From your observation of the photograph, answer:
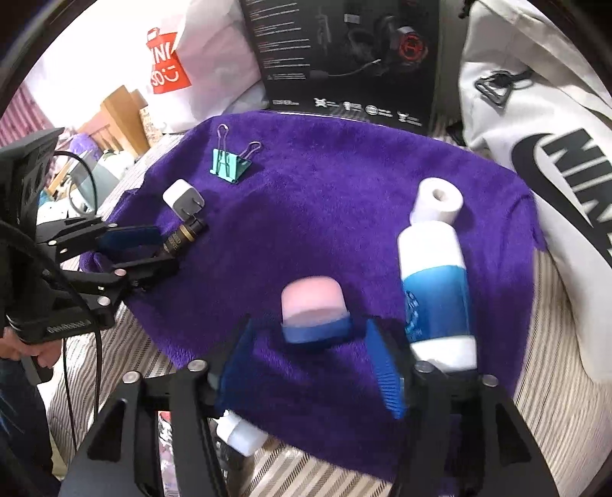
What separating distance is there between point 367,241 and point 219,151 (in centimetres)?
16.0

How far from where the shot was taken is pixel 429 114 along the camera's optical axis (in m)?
0.179

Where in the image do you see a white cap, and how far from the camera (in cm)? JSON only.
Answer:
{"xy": [438, 201], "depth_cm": 12.3}

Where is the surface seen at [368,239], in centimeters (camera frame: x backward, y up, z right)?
(-15.1, 1.4, 3.7)

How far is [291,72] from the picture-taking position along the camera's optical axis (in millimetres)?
207

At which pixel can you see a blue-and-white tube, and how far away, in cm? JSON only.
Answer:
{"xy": [434, 290], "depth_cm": 9.5}

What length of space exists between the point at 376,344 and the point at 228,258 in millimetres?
117

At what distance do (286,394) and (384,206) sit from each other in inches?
5.46

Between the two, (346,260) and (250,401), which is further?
(346,260)

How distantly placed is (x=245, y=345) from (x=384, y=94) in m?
0.246

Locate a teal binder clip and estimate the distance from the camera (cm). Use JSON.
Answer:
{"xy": [229, 166], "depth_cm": 19.6}

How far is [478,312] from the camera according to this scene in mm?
113

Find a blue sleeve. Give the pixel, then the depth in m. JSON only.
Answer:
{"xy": [317, 332], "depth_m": 0.110}

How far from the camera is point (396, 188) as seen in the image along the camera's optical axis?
16.7cm

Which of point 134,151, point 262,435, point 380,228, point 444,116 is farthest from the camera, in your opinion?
point 134,151

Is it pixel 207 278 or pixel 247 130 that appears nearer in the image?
pixel 207 278

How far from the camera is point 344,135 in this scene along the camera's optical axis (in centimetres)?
17.6

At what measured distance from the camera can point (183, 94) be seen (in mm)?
213

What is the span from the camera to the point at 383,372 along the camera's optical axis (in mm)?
84

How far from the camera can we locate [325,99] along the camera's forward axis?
22.4cm

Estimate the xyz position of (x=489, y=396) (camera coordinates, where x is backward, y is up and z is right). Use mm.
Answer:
(-50, -44, 57)
